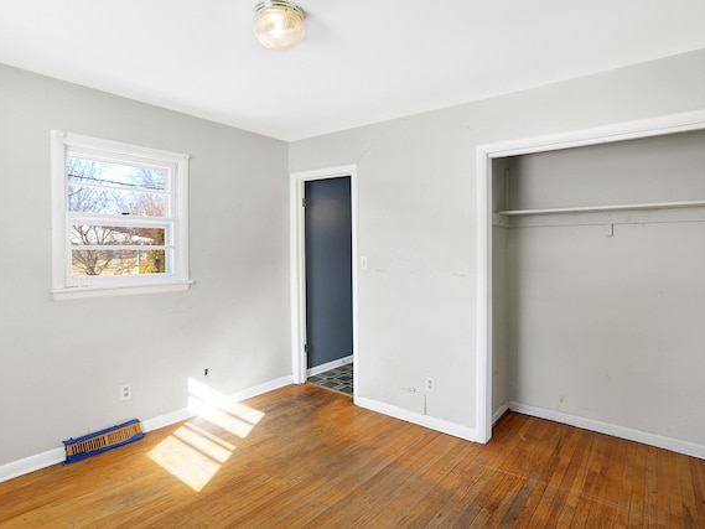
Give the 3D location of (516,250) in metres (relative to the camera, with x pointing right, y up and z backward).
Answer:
(1.35, 0.11, -3.40)

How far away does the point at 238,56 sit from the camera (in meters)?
2.26

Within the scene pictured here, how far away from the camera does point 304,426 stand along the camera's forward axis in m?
3.13

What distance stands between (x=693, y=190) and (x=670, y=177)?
150 millimetres

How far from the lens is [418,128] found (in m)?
3.18

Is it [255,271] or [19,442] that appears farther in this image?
[255,271]

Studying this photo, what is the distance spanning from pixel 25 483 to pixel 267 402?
1.70 m

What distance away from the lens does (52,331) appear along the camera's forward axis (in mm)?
2560

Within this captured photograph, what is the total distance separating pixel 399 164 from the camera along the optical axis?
10.8ft

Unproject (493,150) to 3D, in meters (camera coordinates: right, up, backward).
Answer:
(0.97, 0.78, -2.82)

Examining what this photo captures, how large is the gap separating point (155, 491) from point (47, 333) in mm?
1180

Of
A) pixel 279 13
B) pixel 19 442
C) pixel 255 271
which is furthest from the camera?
pixel 255 271

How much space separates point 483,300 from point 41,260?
2860 millimetres

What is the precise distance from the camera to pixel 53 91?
2.54 metres

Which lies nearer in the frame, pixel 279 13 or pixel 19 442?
pixel 279 13

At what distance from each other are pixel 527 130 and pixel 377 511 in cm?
246

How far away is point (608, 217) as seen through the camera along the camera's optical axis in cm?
296

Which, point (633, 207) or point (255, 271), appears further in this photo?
point (255, 271)

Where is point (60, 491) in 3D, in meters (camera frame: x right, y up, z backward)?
(-1.64, -1.27, -2.29)

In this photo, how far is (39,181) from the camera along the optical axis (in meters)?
2.49

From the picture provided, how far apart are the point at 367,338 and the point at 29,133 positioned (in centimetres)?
274

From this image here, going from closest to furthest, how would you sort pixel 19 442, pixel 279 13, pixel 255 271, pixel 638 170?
1. pixel 279 13
2. pixel 19 442
3. pixel 638 170
4. pixel 255 271

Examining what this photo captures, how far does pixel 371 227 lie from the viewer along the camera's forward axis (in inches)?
137
